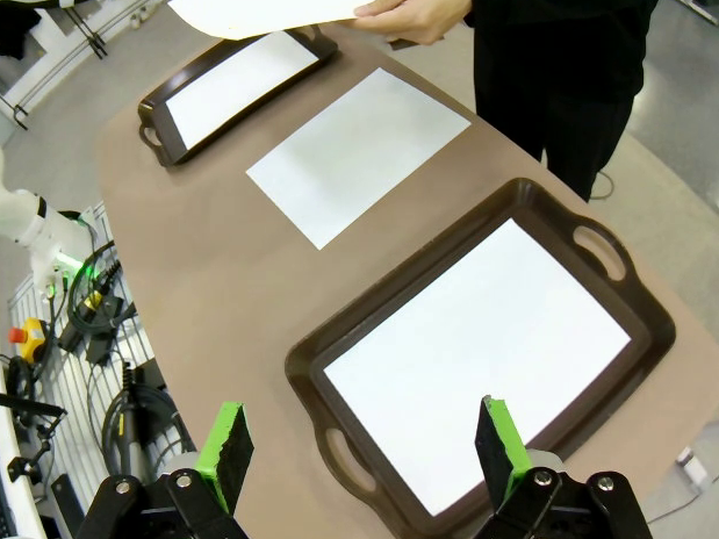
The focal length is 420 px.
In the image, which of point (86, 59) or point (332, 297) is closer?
point (332, 297)

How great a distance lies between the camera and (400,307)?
1.618 ft

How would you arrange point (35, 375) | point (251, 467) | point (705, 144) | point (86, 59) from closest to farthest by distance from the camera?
point (251, 467) < point (35, 375) < point (705, 144) < point (86, 59)

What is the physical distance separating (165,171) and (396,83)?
44.8 cm

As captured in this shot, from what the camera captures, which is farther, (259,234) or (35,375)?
(35,375)

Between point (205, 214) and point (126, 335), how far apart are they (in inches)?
13.00

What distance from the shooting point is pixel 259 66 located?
767 mm

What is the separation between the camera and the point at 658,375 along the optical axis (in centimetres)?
38.5

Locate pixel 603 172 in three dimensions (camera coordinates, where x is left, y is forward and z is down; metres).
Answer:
(-0.993, 1.482, -0.403)

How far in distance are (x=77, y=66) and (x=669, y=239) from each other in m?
4.946

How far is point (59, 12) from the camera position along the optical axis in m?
2.708

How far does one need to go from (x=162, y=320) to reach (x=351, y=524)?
39.5cm

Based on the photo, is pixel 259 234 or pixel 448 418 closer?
pixel 448 418

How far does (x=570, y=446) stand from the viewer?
14.62 inches

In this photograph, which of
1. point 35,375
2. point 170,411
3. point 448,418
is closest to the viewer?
point 448,418

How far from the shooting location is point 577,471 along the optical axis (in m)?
0.371

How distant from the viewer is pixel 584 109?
65.1cm

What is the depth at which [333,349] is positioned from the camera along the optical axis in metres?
0.489

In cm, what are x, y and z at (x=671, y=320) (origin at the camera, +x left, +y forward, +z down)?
(-35.9, 38.5, 5.5)

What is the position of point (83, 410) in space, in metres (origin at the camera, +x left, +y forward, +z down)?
(0.582, 0.710, 0.291)

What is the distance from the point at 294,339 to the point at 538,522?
18.16 inches

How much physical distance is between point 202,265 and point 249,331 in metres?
0.142

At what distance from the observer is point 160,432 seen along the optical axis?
648 mm
